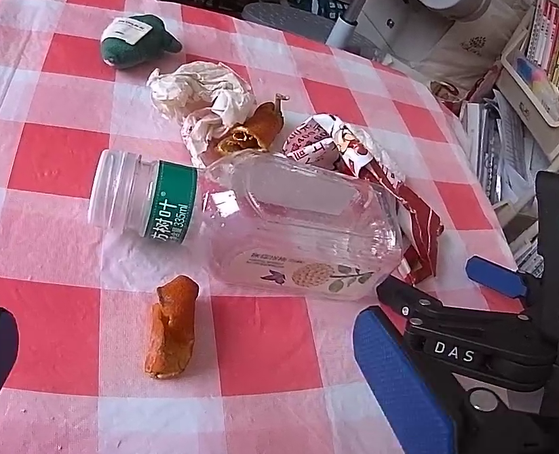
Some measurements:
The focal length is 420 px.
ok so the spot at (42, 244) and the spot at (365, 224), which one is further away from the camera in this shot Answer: The spot at (365, 224).
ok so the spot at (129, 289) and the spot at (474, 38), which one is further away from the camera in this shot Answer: The spot at (474, 38).
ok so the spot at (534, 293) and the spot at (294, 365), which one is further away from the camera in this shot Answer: The spot at (534, 293).
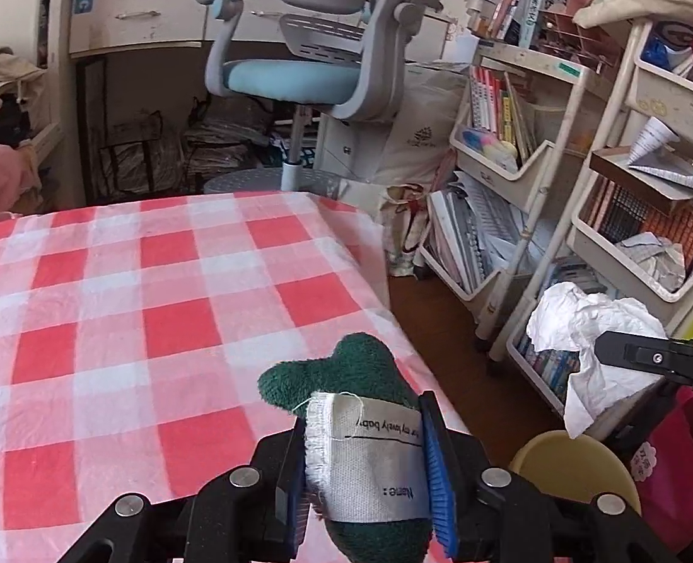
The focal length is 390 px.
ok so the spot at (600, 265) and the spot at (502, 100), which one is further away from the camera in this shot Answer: The spot at (502, 100).
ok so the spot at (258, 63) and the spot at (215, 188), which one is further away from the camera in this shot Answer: The spot at (215, 188).
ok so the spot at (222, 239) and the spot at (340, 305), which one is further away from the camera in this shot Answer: The spot at (222, 239).
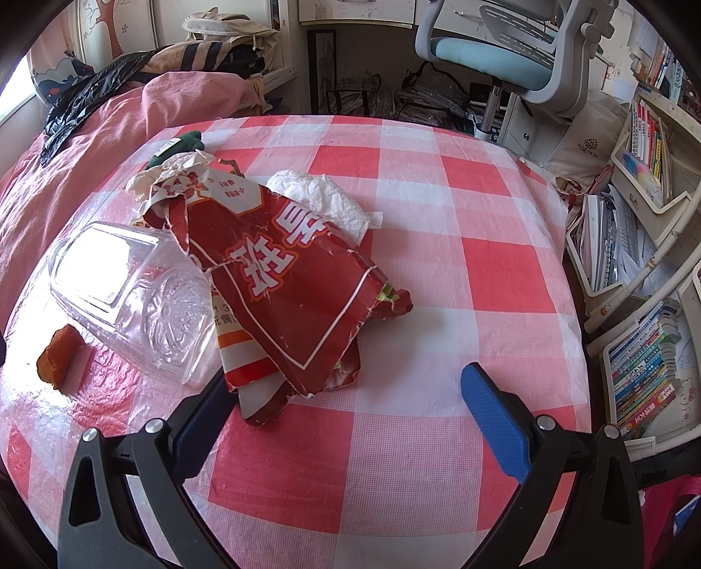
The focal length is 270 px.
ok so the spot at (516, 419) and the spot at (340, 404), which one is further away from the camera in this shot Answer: The spot at (340, 404).
